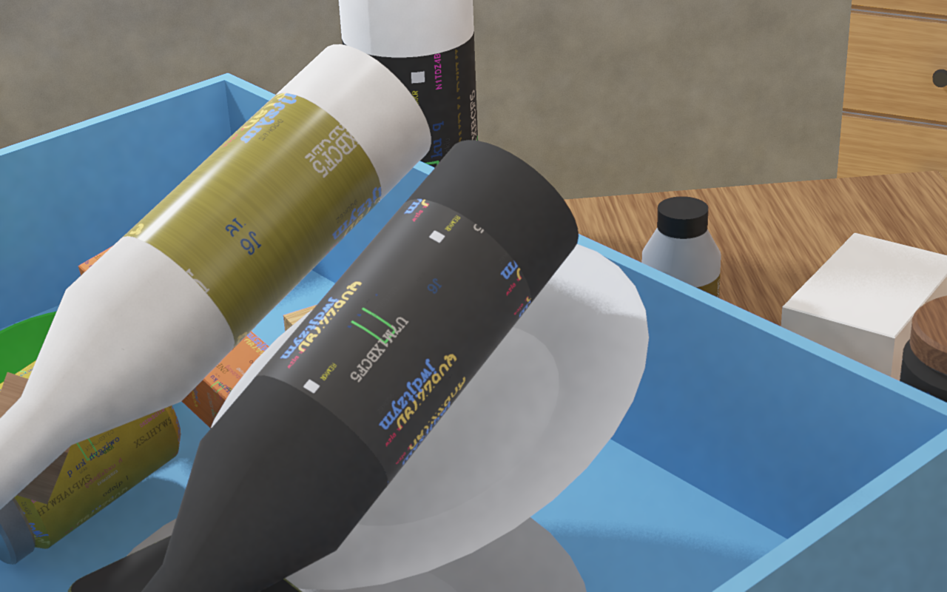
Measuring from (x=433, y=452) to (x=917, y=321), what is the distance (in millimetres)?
237

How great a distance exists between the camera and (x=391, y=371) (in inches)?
27.32

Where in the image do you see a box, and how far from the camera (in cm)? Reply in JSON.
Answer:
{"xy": [867, 300], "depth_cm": 96.0}

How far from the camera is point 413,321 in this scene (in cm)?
70.3

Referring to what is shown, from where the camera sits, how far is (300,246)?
0.787 meters

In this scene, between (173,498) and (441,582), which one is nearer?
(441,582)

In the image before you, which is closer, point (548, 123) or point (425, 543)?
point (425, 543)

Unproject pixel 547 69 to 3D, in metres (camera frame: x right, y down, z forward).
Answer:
(0.065, -0.200, 1.429)

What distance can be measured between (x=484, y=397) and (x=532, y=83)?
2.258ft

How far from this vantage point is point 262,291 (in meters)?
0.777

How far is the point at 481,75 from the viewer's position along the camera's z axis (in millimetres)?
1426

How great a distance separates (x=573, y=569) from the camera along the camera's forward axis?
79.4cm

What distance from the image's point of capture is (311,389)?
0.685 metres

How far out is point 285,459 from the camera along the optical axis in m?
0.671

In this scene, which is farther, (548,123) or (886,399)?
(548,123)

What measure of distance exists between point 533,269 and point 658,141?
76.1 centimetres

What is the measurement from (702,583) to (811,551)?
0.538 feet

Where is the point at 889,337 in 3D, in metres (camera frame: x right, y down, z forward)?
(0.238, 0.024, 0.926)
